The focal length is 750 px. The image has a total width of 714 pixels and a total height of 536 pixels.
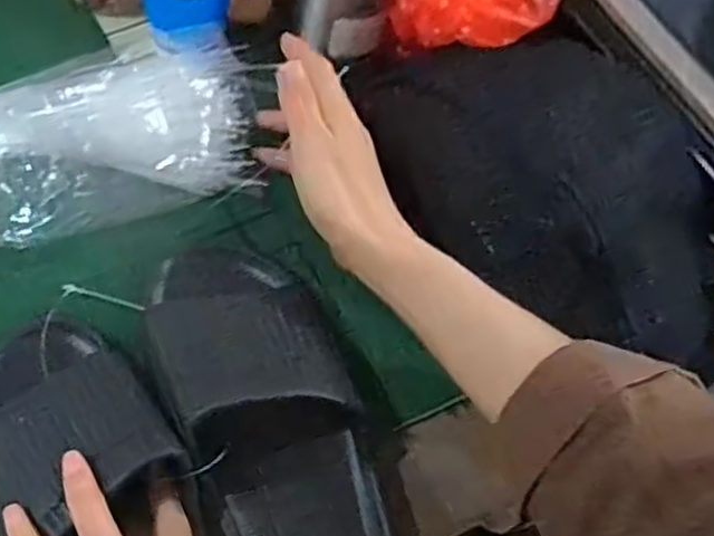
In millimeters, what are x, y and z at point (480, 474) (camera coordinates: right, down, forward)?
(69, 120, 436)

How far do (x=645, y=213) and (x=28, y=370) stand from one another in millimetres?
351

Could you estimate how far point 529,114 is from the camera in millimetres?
478

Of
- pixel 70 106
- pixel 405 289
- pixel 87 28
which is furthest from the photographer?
pixel 87 28

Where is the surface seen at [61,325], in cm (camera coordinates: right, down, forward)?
(-17.3, 3.2, 41.8)

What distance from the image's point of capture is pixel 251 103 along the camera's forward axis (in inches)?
20.31

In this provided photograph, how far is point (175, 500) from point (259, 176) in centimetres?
22.5

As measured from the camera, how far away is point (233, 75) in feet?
1.668

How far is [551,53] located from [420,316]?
0.636 feet

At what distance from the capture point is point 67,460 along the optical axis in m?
0.330

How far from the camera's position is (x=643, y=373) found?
0.374 metres

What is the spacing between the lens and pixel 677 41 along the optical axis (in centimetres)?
51.3

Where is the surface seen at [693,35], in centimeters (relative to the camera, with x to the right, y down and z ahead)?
(18.8, -12.7, 51.5)

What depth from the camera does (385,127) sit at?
0.510 metres

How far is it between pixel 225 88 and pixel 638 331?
0.944 feet

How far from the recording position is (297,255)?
0.492m

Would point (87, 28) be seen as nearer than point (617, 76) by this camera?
No

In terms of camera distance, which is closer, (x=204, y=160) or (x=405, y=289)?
(x=405, y=289)

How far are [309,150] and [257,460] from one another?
0.577 feet

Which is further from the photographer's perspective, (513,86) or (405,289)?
(513,86)

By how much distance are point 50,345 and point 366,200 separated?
0.195 meters

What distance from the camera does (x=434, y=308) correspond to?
414 mm

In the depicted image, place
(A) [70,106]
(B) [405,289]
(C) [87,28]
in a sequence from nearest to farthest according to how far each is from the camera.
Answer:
1. (B) [405,289]
2. (A) [70,106]
3. (C) [87,28]
